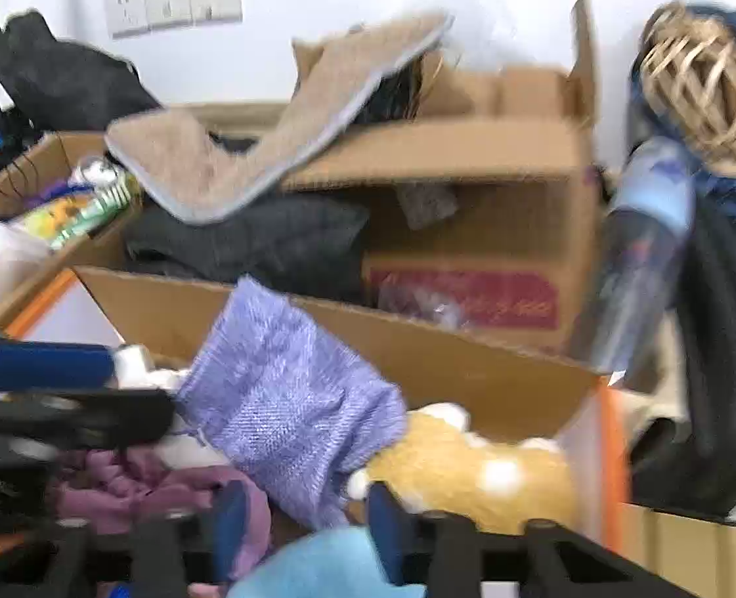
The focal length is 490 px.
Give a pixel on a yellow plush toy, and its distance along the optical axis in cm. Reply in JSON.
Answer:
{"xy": [471, 469], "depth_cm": 19.6}

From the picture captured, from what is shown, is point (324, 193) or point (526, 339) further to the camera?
point (526, 339)

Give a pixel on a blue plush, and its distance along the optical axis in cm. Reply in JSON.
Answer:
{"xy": [326, 580], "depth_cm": 16.3}

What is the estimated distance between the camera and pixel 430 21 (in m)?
0.43

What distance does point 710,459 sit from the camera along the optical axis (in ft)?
0.75

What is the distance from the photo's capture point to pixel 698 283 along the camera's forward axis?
0.30 m

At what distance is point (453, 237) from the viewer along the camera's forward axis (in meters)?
0.38

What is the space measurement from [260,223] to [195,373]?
0.11m

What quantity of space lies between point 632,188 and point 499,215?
11.5 centimetres

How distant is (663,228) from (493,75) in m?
0.33

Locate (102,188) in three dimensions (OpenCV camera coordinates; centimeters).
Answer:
(-25.5, -11.8, 42.3)

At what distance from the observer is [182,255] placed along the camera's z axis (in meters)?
0.29

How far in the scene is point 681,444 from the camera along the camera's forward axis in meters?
0.26

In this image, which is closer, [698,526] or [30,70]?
[698,526]

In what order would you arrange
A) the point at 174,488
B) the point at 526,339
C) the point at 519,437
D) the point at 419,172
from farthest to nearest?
the point at 526,339 → the point at 419,172 → the point at 519,437 → the point at 174,488

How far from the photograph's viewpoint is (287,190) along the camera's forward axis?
315 millimetres

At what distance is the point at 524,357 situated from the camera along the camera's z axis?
0.23 meters

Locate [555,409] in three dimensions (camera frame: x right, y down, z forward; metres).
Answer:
(0.099, 0.054, 0.240)

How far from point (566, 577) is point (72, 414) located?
11.3 centimetres
